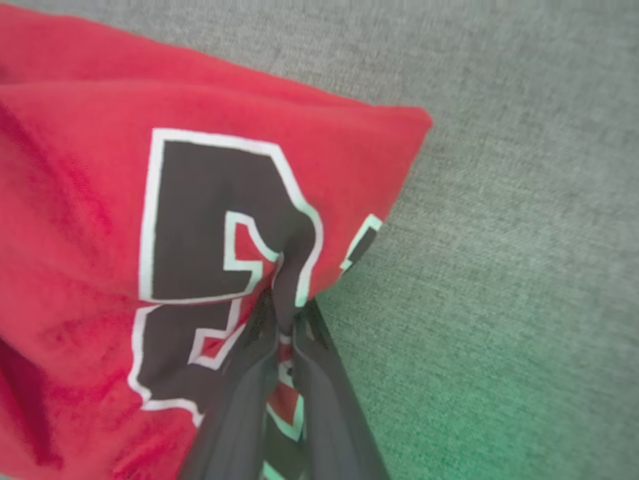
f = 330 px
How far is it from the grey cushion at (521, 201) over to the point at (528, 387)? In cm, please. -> 4.8
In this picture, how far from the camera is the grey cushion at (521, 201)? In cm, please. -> 9.3
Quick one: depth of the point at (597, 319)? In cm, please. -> 8.9
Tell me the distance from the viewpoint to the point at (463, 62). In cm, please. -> 9.8
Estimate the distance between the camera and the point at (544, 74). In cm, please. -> 9.6
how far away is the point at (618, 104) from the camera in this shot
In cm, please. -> 9.4
